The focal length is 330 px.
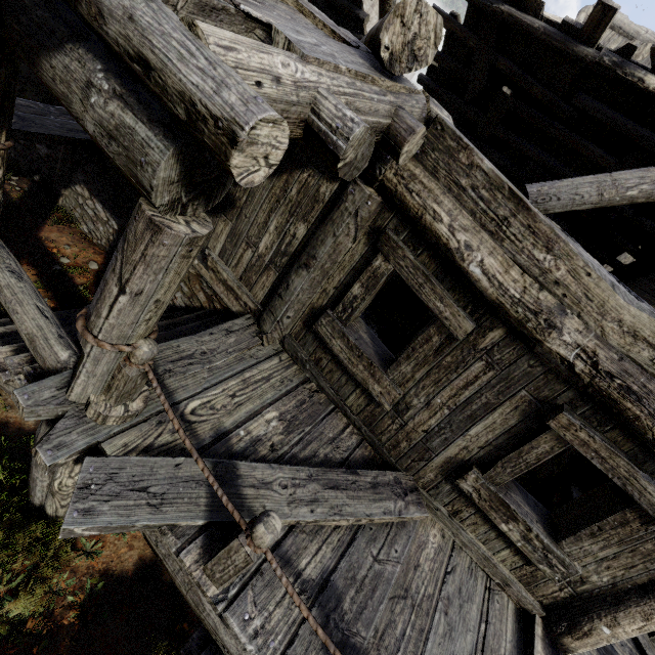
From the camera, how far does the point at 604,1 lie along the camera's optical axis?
536 centimetres

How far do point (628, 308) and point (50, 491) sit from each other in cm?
568

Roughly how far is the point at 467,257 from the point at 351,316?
1.41m

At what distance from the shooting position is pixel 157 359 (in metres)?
3.28

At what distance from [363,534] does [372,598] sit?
50 cm

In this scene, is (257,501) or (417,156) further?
(417,156)

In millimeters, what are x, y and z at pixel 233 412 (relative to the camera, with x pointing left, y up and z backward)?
(969, -884, -3389)

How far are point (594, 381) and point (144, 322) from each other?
12.0ft

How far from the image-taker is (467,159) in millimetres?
2969

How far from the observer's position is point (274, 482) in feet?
10.0

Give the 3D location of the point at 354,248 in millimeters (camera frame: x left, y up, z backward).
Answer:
(-311, 909, -3754)

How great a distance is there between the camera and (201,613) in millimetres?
2389

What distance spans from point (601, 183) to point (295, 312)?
14.8 ft

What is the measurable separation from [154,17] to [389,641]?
4.42m

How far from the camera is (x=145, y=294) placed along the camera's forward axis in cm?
214

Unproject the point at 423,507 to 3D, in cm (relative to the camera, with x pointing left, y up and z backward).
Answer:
(-109, -204, -373)

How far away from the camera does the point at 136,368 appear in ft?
8.23

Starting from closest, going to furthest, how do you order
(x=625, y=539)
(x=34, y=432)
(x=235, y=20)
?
(x=235, y=20) → (x=625, y=539) → (x=34, y=432)

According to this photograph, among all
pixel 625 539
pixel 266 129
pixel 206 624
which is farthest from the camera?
pixel 625 539

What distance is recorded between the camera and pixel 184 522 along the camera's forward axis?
97.7 inches

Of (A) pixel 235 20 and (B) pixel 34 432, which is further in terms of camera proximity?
(B) pixel 34 432

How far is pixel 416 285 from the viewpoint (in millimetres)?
3428

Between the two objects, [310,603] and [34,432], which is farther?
[34,432]
